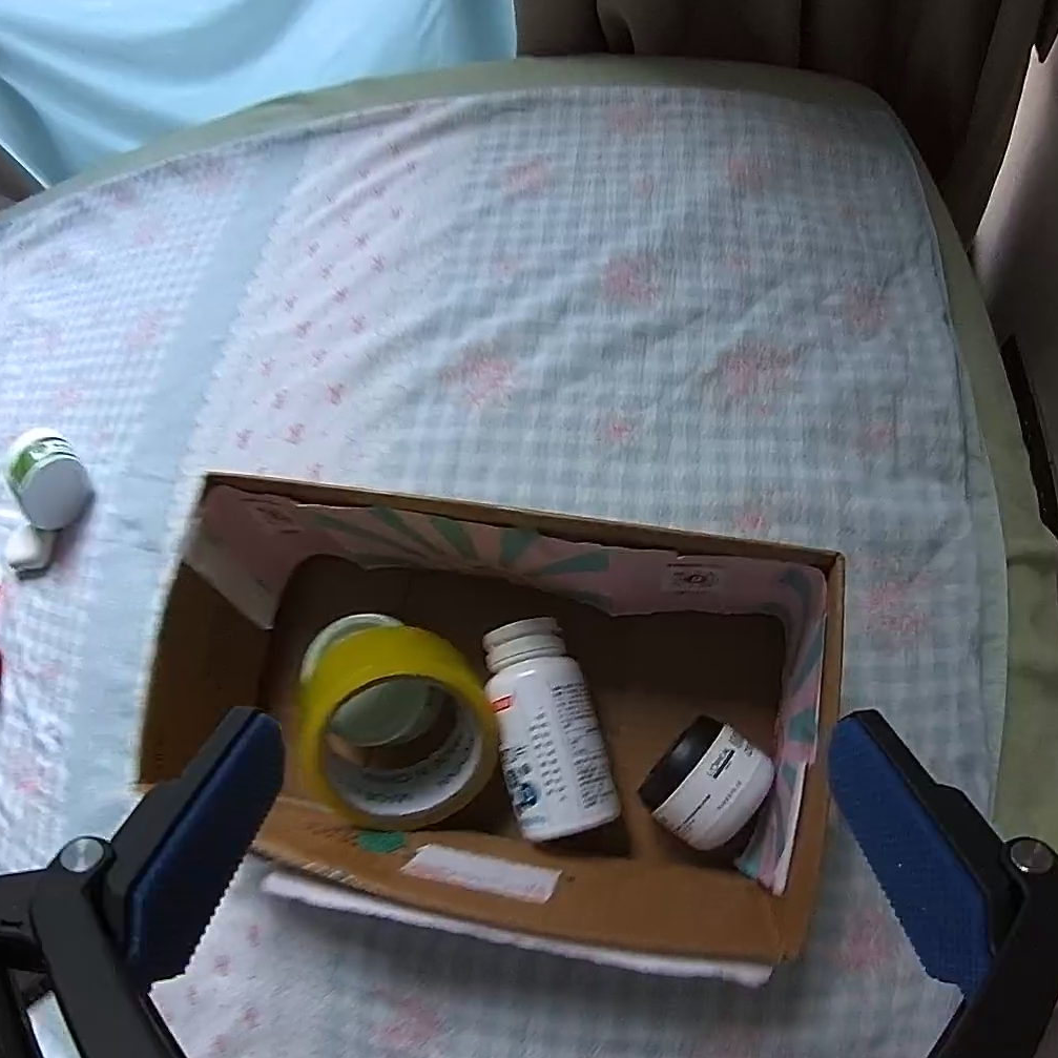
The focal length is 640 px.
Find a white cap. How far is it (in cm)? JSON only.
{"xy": [524, 644], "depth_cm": 30.9}
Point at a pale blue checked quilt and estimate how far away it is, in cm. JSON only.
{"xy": [551, 288], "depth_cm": 42.9}
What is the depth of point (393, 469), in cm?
39.9
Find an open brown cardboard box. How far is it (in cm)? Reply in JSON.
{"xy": [507, 909], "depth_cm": 22.2}
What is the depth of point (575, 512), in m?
0.371
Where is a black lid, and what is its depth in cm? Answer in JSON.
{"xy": [679, 761], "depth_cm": 27.0}
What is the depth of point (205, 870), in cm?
7.7
